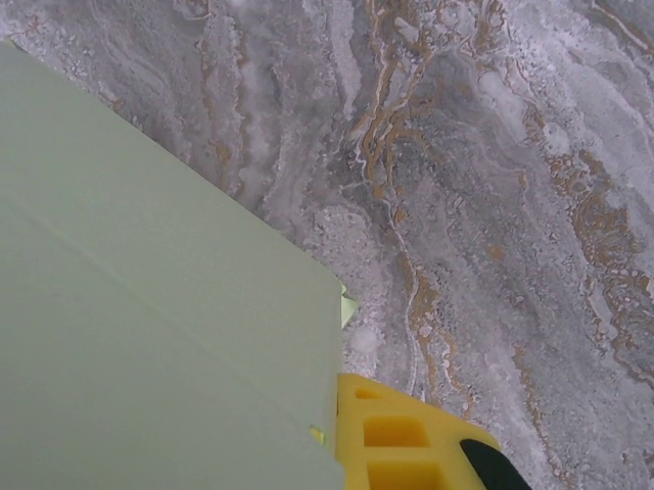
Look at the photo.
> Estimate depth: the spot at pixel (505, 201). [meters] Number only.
0.192
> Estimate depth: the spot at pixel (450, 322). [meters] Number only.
0.185
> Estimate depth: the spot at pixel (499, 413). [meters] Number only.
0.178
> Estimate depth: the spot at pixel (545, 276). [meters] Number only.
0.187
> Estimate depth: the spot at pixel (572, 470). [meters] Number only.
0.174
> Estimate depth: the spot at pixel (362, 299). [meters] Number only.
0.187
